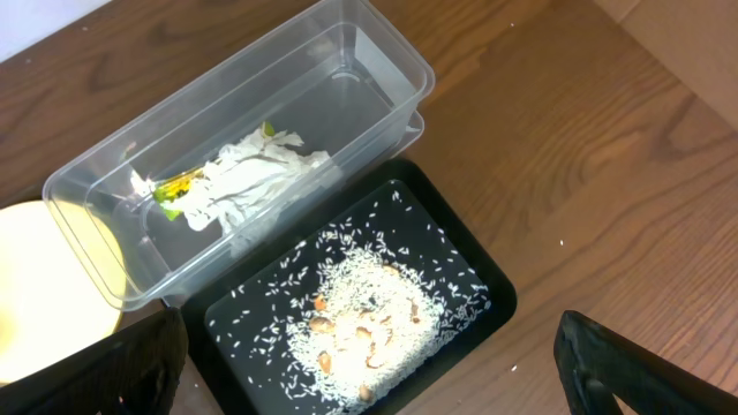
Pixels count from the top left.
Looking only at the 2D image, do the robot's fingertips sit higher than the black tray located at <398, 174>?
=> No.
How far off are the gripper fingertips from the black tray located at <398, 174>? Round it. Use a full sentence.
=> Measured at the fingertips, my distance to the black tray located at <398, 174> is 32cm.
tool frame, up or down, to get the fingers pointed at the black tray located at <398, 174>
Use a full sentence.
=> For pointing at the black tray located at <398, 174>, the required vertical shift in the gripper's own frame is down.
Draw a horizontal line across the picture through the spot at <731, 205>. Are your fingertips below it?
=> Yes.
